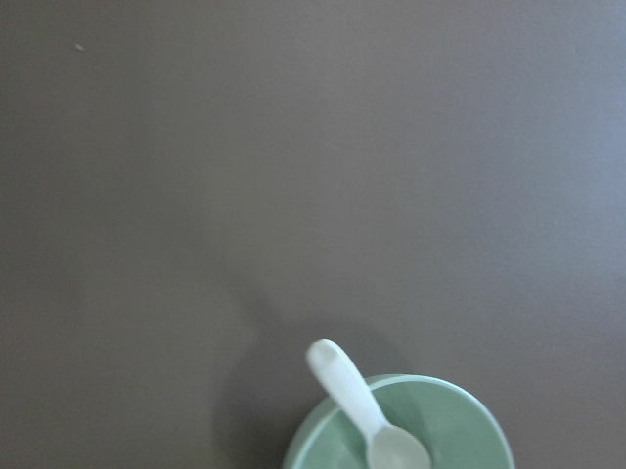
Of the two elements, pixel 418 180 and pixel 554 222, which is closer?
pixel 418 180

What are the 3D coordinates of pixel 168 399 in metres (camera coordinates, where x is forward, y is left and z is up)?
(0.269, 0.085, -0.096)

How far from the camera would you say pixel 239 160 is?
0.288 metres

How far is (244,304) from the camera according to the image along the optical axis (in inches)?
11.15

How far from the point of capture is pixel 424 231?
1.040 ft

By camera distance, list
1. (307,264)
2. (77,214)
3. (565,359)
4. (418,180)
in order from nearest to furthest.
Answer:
(77,214) < (307,264) < (418,180) < (565,359)

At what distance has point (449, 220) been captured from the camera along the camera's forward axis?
1.058 feet

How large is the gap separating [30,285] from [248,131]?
6.11 inches

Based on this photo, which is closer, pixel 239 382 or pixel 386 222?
pixel 239 382

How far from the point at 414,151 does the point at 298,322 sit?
143mm

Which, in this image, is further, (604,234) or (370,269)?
(604,234)

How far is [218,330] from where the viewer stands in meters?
0.278

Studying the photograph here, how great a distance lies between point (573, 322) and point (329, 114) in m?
0.241

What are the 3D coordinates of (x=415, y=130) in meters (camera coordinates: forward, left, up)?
(0.320, -0.072, 0.075)

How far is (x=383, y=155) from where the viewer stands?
31.3cm

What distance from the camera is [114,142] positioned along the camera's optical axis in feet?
0.884

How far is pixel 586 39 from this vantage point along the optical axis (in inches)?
14.38

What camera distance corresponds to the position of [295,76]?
11.83 inches

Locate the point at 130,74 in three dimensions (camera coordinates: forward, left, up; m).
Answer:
(0.274, 0.110, 0.098)

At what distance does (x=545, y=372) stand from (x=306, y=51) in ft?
0.940

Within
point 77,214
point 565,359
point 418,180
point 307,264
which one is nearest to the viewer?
point 77,214

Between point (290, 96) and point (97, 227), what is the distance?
0.475 feet

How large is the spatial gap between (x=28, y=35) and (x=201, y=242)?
0.155 m
